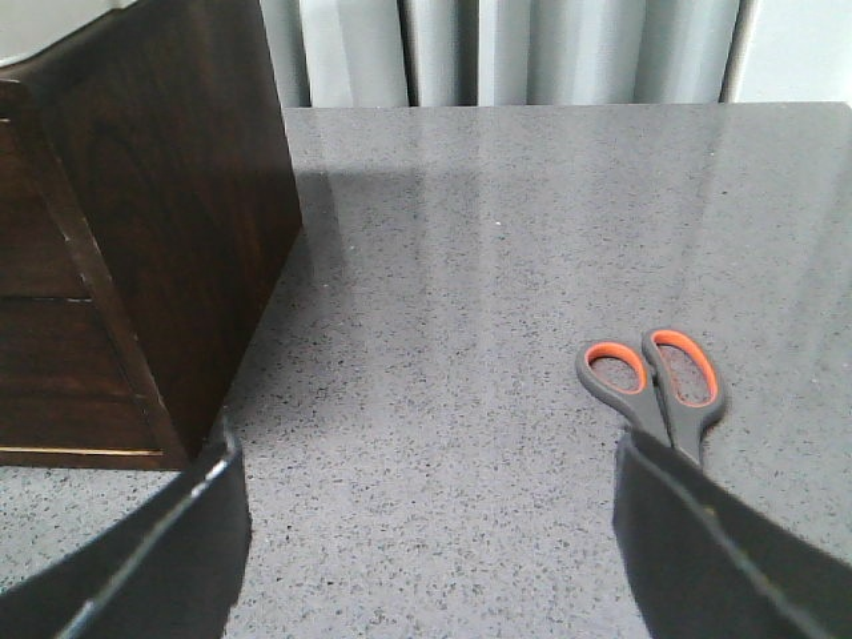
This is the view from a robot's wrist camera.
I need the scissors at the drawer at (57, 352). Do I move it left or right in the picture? left
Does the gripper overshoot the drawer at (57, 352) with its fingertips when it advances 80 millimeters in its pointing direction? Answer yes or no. no
